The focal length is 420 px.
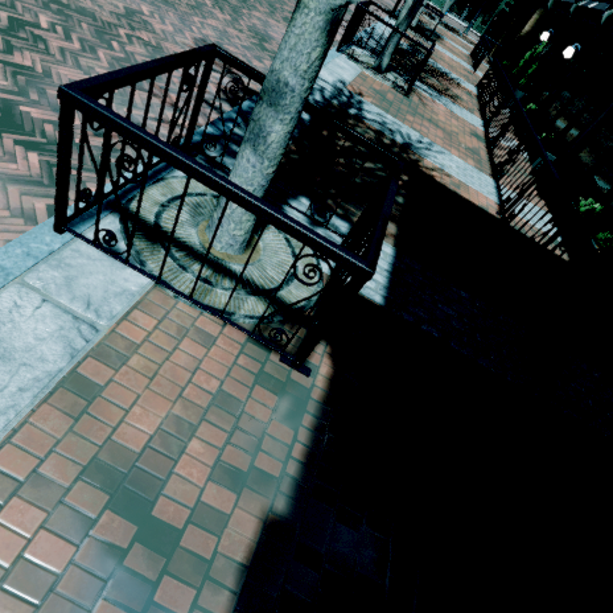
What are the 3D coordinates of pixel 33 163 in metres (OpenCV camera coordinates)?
(-2.34, -1.22, 3.53)

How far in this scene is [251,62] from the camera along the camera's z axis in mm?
7856

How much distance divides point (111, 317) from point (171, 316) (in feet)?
1.34

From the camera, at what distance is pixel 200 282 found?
10.7ft

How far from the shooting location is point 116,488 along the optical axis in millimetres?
2055

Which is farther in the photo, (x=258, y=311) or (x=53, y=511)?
(x=258, y=311)

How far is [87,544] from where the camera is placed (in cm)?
183

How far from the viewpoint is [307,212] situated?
4.81 m

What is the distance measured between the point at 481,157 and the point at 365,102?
3.17 m

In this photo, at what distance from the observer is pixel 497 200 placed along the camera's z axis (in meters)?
8.40

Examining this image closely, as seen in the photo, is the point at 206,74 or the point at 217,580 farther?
the point at 206,74

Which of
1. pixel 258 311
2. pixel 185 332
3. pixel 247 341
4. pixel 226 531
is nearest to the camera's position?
pixel 226 531

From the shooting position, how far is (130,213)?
344cm

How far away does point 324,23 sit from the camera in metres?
2.65

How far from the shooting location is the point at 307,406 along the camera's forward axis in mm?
2981

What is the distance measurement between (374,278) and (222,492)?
112 inches

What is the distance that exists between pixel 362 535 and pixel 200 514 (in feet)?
3.32

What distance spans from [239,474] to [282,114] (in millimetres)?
2373

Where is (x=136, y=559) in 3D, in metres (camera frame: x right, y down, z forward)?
(-0.81, 1.20, 1.88)

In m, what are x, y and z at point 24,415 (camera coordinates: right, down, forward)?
(-1.46, 0.56, 2.05)

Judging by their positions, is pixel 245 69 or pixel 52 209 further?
pixel 245 69

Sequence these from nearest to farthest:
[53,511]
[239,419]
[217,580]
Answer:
[53,511]
[217,580]
[239,419]

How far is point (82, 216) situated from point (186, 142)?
1.67 metres
